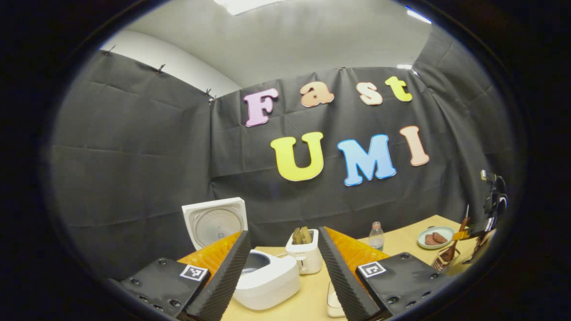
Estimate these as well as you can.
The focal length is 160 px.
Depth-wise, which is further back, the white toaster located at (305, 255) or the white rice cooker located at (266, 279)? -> The white toaster
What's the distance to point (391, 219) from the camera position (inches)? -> 28.4 inches
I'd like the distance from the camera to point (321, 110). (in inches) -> 40.4 inches
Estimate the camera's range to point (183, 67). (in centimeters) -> 155.1 centimeters
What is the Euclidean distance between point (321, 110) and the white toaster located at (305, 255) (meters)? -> 0.996 meters
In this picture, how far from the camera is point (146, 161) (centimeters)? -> 63.3 centimeters
